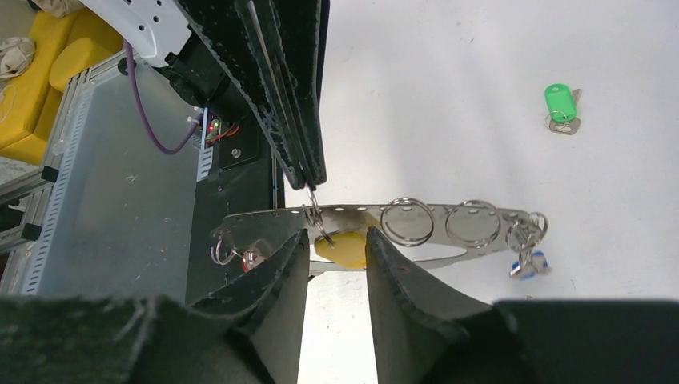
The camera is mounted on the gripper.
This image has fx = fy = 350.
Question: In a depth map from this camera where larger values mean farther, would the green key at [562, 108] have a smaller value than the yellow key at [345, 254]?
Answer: no

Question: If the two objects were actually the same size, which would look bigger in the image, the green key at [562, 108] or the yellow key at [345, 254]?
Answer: the yellow key

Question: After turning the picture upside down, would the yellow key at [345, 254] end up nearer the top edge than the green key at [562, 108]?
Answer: yes

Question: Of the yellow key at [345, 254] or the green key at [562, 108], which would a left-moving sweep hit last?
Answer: the yellow key

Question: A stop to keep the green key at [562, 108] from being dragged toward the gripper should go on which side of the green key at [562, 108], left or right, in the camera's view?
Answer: left

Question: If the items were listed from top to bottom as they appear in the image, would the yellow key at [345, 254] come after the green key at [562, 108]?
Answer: yes

